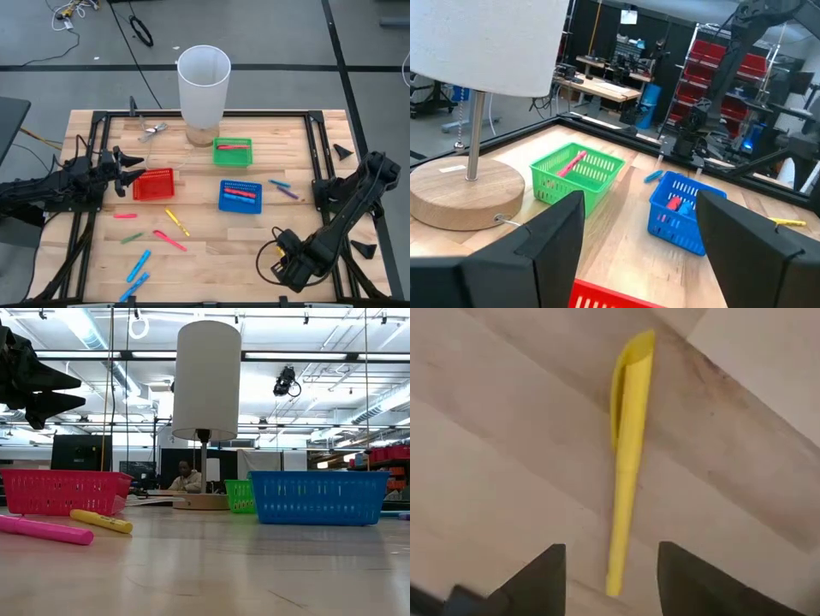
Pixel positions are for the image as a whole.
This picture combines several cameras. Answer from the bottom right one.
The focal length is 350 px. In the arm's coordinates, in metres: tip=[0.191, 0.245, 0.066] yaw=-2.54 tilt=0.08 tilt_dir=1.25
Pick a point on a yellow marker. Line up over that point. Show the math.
Yellow marker: pixel (628, 451)
Where the gripper would land: (610, 471)
Error right in the picture ≈ 0.008 m
Error up in the picture ≈ 0.013 m
Picture right, in the arm's axes = (cos(yaw), sin(yaw)) = (cos(-2.54), sin(-2.54)) = (-0.824, -0.566)
Picture up, in the arm's axes = (-sin(yaw), cos(yaw)) = (0.566, -0.824)
Move = error right × picture right + error up × picture up = 0.008 × (-0.824, -0.566) + 0.013 × (0.566, -0.824) = (0.001, -0.015) m
Goal = tip + move = (0.191, 0.245) + (0.001, -0.015) = (0.192, 0.230) m
Distance to move = √(0.001² + (-0.015)²) = 0.015 m
Lined up before moving (within 0.02 m)? 0.015 < 0.02, so yes
